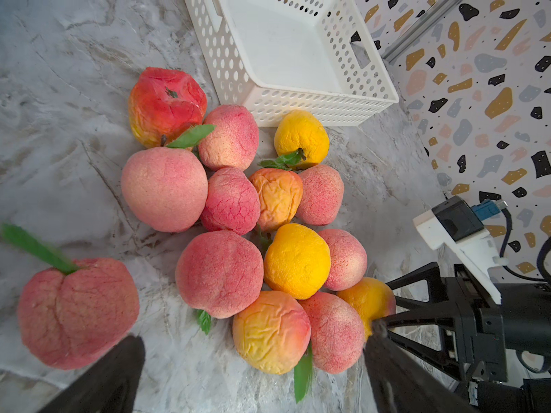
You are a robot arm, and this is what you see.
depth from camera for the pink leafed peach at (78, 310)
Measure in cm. 12.3
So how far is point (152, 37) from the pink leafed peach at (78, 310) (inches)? 11.6
